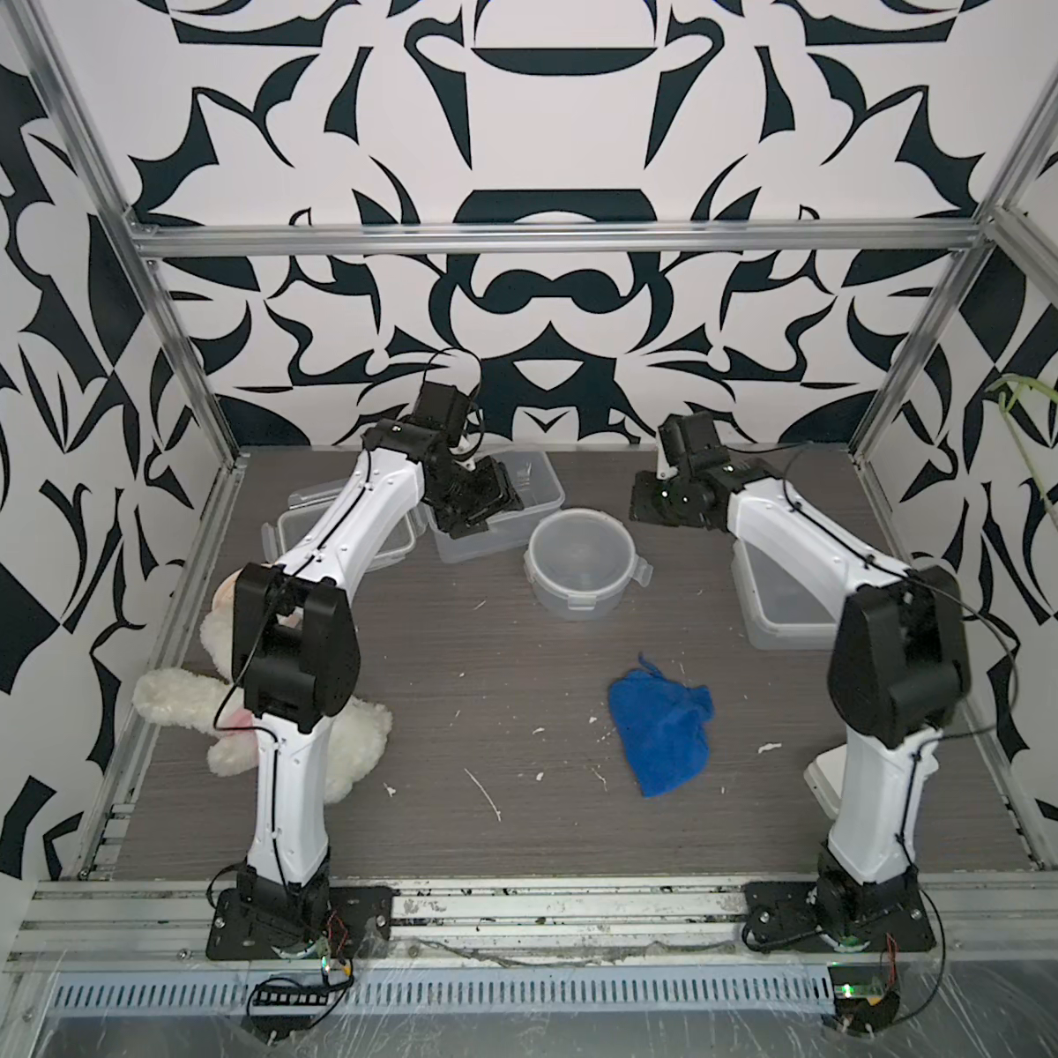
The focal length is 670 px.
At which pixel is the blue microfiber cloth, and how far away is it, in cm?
(664, 720), 85.9 cm
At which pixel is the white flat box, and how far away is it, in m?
(828, 779), 0.809 m
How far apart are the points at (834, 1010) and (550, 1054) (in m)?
0.302
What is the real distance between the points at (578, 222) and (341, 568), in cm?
64.2
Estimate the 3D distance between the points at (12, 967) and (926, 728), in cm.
95.8
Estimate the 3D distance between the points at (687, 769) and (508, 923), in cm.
27.8
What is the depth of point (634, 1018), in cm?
70.0
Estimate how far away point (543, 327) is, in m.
1.087
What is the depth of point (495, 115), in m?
0.832
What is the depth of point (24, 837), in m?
0.760
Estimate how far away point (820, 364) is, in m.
1.135
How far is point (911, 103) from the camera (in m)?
0.833
